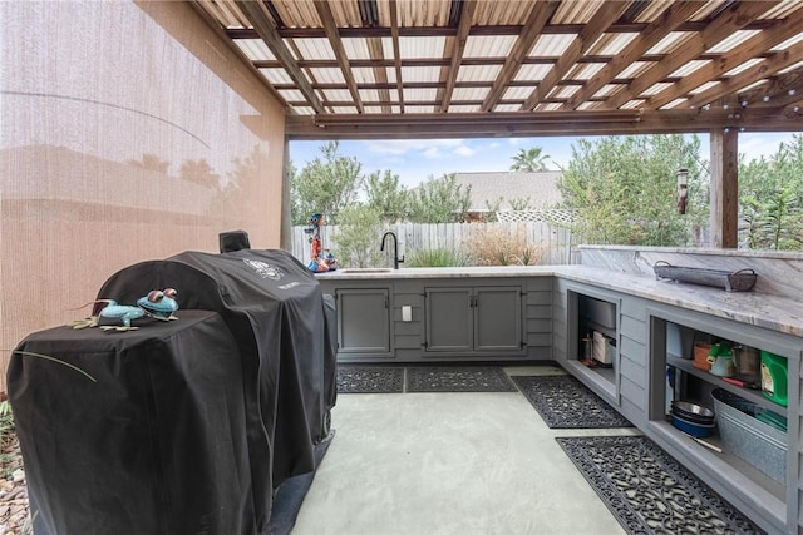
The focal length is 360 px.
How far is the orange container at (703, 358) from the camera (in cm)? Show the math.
Endpoints: (702, 342), (701, 369)
Actual size ≈ 15.9 cm
Size in the image = √((702 - 701)² + (369 - 342)²) = 27 px
Depth = focal length · actual size / size in the image = 360 · 15.9 / 27 = 212.0 cm
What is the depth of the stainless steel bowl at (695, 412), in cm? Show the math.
Endpoints: (671, 405), (714, 417)
Actual size ≈ 25.9 cm
Size in the image = √((714 - 671)² + (417 - 405)²) = 45 px
Depth = focal length · actual size / size in the image = 360 · 25.9 / 45 = 207.2 cm
